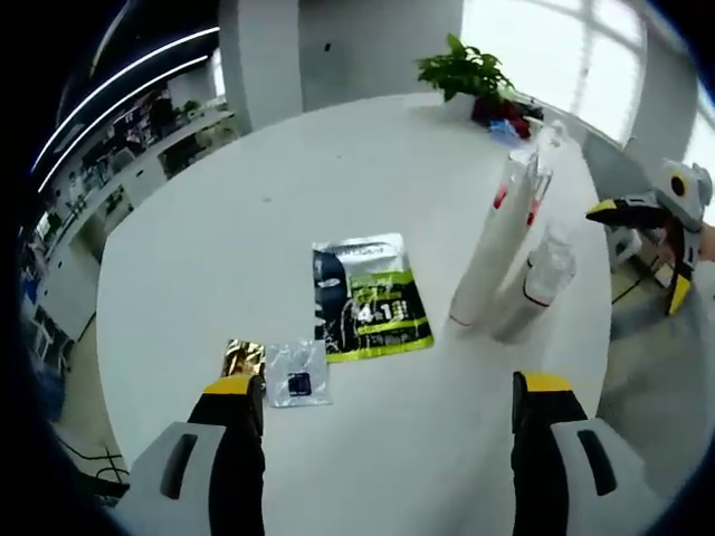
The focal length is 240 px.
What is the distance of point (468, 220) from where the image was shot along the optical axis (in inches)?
13.66

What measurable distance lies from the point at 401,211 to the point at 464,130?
0.578 meters

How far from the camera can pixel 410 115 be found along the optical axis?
2.493 feet

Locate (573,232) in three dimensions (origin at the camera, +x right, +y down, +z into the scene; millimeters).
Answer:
(383, -84, 345)

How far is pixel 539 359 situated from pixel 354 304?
0.218 m

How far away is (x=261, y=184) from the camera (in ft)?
1.382

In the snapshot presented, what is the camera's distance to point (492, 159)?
20.35 inches

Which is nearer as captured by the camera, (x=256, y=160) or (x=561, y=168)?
(x=256, y=160)

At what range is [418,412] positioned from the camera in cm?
18.4

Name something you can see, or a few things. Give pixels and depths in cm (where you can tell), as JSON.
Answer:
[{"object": "round white desk", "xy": [257, 190], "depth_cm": 40.9}, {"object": "potted plant", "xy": [466, 75]}]

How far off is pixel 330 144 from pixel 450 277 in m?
0.486

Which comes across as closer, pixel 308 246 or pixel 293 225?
pixel 308 246

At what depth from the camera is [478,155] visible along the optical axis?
52.3 cm

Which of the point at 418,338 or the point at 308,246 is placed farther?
the point at 308,246

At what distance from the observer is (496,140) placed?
0.635 m

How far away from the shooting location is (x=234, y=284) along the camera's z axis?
26.7 centimetres

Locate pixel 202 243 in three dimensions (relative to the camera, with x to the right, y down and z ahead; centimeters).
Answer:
(-30.1, -5.3, 31.7)

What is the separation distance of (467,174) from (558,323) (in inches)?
13.75
